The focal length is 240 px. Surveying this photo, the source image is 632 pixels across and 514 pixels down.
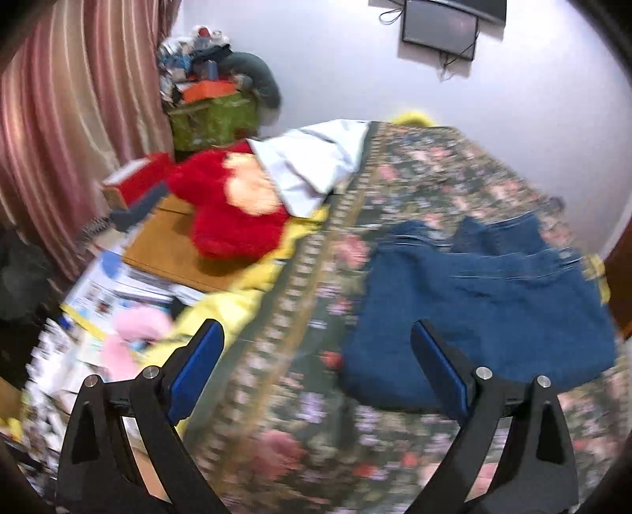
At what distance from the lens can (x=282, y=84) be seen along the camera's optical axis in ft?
4.083

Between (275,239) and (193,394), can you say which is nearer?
(193,394)

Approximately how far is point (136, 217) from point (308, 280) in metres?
0.705

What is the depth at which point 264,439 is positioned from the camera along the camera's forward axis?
16.6cm

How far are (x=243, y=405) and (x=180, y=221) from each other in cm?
43.0

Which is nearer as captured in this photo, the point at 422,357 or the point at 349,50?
the point at 422,357

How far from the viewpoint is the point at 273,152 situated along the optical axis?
469mm

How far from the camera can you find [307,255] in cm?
31.1

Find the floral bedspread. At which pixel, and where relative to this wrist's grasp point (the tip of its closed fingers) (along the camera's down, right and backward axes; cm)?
(300, 399), offset (9.6, -1.5, -6.1)

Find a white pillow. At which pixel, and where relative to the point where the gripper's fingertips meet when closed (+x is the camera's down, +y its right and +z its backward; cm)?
(312, 162), offset (-23.3, -0.9, -36.9)

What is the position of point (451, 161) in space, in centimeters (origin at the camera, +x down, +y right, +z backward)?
(-24.8, 36.1, -54.4)

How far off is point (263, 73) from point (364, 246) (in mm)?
1334

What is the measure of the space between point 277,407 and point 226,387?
49 mm

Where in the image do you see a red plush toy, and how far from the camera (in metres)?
(233, 214), 0.378 metres

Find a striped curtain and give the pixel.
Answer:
(67, 131)

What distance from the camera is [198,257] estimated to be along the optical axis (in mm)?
418

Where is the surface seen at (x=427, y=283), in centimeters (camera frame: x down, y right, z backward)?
(3.3, 12.7, -25.6)

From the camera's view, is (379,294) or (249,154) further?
(249,154)

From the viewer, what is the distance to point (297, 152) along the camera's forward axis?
1.645 feet

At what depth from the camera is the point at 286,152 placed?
48.8 centimetres

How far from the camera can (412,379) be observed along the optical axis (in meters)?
0.206
